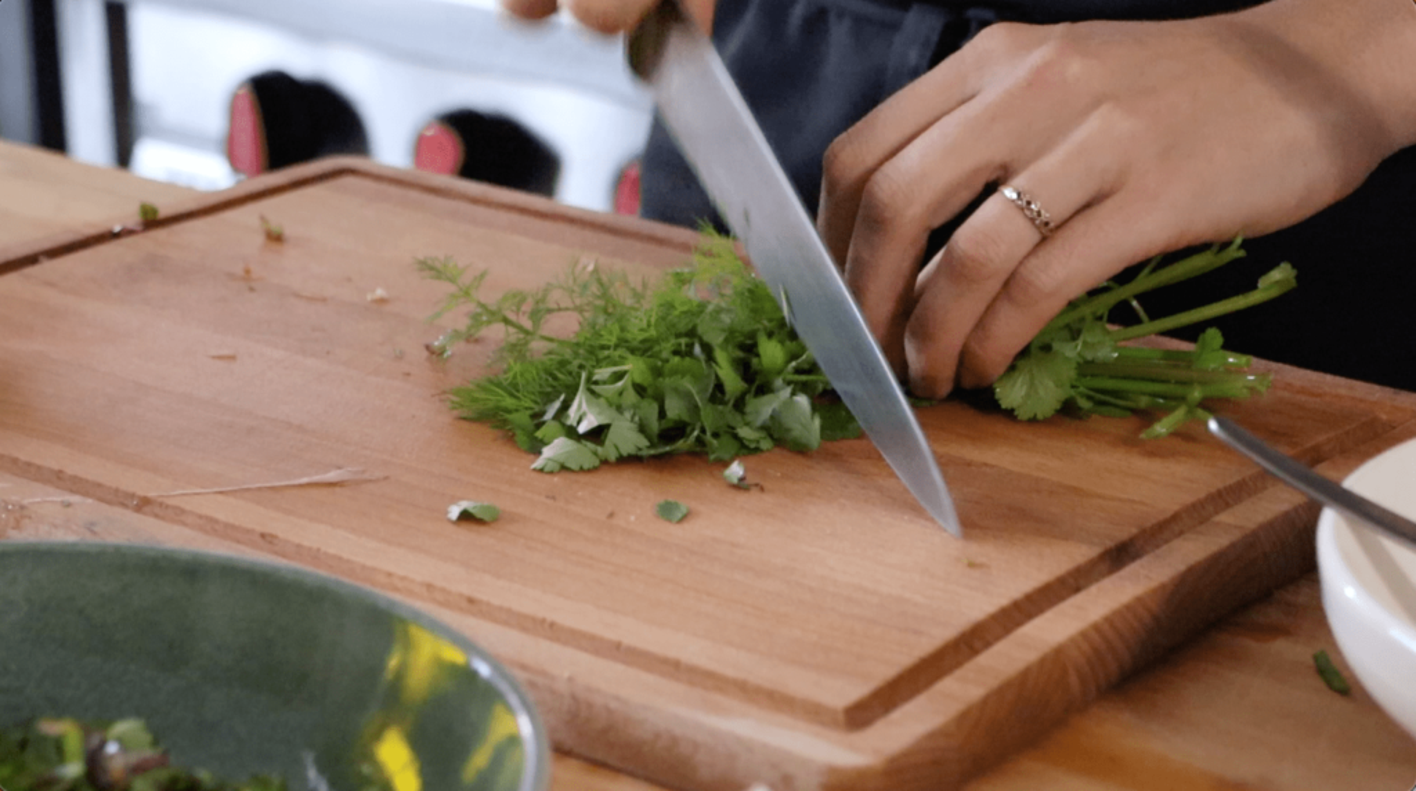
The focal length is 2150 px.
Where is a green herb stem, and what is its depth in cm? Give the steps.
Position in the image: (1151, 282)
Edge pixels: (1044, 329), (1239, 248)
Size in pixels = sqrt((1239 - 1044)**2 + (329 - 248)**2) = 211 px
Physical size ~ 7.0 cm
Depth = focal length * physical size / size in pixels = 2150 * 7.0 / 211 = 71.3 cm
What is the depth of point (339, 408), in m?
0.664
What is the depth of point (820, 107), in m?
0.875
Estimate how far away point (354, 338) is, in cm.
71.7
